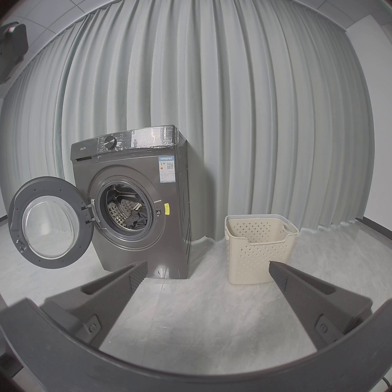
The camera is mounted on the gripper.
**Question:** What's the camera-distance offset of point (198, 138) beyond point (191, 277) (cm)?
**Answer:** about 16.5 cm

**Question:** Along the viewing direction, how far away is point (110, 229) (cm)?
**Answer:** about 65.7 cm

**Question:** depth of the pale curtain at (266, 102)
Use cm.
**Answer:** about 77.3 cm

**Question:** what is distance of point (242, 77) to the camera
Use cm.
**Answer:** about 73.5 cm

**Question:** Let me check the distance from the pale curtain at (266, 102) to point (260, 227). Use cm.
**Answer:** about 90.2 cm

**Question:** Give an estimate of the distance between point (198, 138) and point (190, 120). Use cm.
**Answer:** about 14.2 cm

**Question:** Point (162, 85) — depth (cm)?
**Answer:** about 79.4 cm

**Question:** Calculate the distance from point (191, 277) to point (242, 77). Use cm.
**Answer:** about 142.4 cm

